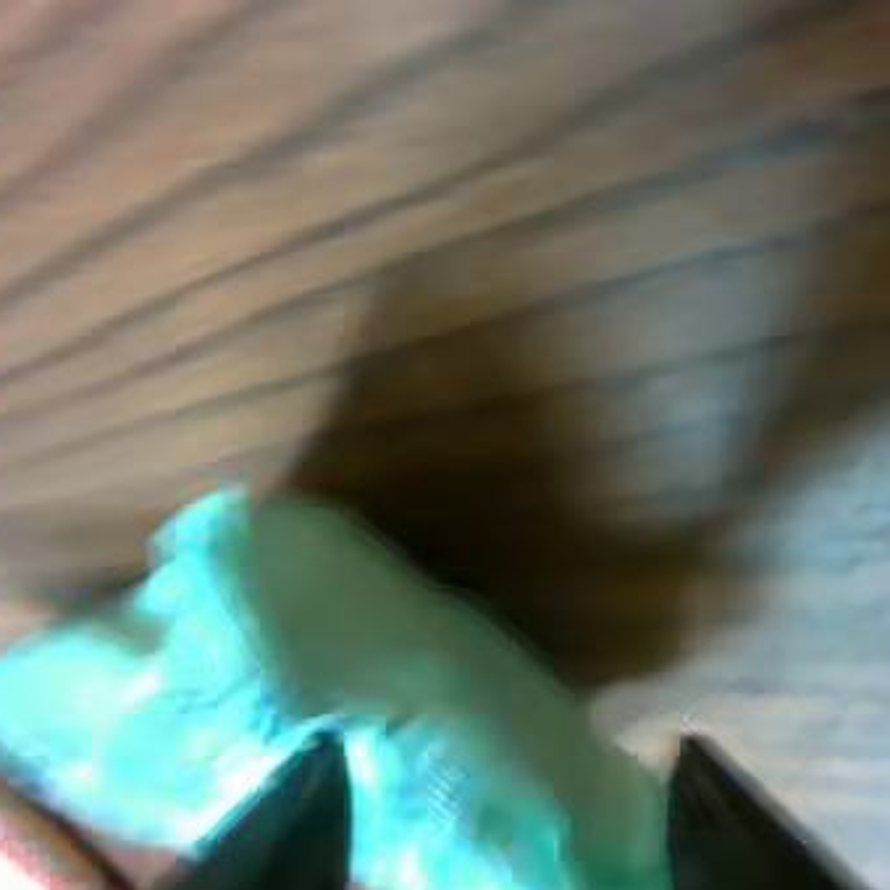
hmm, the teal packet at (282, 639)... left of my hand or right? Left
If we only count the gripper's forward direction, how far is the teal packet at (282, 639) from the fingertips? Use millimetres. Approximately 14 mm
